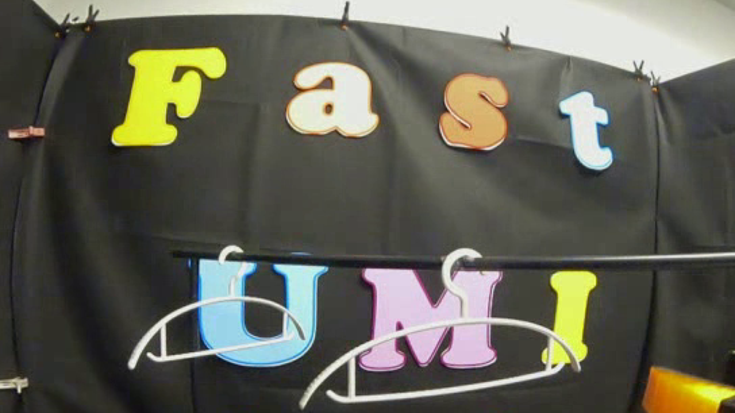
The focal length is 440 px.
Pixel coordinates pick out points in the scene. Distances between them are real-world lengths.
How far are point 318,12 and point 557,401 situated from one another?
56.87 inches

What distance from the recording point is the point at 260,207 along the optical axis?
102.4 centimetres

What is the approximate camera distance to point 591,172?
1178mm

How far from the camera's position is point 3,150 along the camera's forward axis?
2.562ft

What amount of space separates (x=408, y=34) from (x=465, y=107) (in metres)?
0.312

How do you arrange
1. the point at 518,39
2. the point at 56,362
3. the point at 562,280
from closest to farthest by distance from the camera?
the point at 56,362 < the point at 562,280 < the point at 518,39

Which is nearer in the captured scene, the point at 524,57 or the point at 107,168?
the point at 107,168

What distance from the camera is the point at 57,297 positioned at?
0.846 m

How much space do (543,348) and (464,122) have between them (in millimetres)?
724

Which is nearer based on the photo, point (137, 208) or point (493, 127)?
point (137, 208)

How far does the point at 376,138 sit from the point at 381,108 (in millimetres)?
99

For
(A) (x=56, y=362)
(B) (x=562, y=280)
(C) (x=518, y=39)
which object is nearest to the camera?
(A) (x=56, y=362)

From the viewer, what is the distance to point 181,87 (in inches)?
41.03

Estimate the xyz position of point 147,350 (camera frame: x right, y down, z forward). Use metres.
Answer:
(-0.523, 0.382, 0.877)

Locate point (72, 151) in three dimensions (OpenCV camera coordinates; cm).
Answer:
(-76.8, -17.3, 92.9)

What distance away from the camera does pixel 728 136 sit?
3.191 ft

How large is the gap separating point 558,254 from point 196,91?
1100mm

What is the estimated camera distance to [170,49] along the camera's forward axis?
1062 mm

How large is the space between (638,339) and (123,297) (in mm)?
1463

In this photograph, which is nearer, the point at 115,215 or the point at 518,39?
the point at 115,215

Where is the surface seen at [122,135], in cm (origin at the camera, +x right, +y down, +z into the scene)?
(-63.5, -21.7, 97.9)

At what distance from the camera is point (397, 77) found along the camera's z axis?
115.5 centimetres

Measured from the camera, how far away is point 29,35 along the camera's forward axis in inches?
32.48
